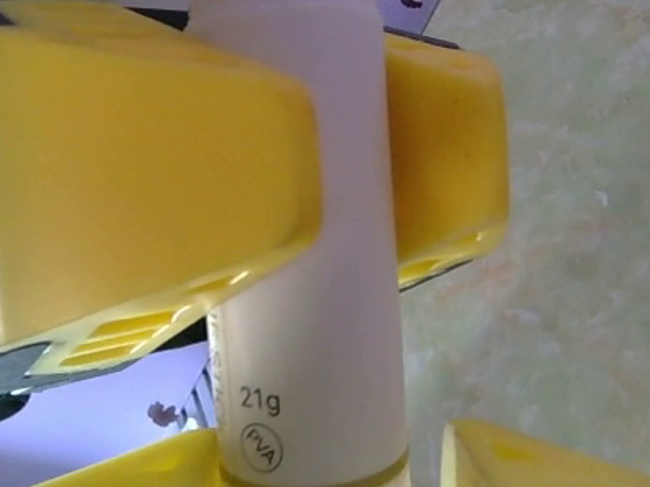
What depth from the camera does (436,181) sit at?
0.077 m

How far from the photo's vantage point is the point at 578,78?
439mm

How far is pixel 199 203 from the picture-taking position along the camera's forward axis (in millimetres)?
57

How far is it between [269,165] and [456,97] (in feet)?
0.095

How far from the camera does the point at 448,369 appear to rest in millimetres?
450

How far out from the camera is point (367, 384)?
0.244 ft

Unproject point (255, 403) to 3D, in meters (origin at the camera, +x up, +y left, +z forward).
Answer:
(-0.018, 0.008, 0.074)

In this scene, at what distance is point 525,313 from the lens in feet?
1.346

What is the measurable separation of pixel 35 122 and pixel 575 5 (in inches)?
19.26

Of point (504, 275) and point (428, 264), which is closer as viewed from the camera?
point (428, 264)

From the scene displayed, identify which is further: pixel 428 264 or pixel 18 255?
pixel 428 264

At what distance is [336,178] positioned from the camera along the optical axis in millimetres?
70

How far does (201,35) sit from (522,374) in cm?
36.6

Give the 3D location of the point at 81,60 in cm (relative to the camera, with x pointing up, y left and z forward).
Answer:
(1.7, 2.2, 5.8)

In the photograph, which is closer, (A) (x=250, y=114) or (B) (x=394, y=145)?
(A) (x=250, y=114)

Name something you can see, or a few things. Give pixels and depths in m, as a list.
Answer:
- glue stick (295, 300): 0.071 m

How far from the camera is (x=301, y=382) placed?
7.2 centimetres

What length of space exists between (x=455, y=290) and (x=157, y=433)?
1.639 ft
